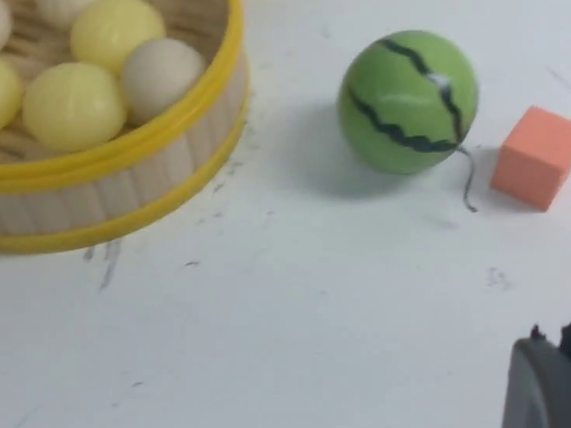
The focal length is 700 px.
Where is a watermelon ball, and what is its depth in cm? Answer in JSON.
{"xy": [407, 99], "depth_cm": 35.6}
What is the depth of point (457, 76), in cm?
35.7
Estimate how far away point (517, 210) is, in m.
0.392
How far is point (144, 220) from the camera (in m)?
0.400
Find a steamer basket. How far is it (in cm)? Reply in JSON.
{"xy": [21, 198], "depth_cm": 36.1}
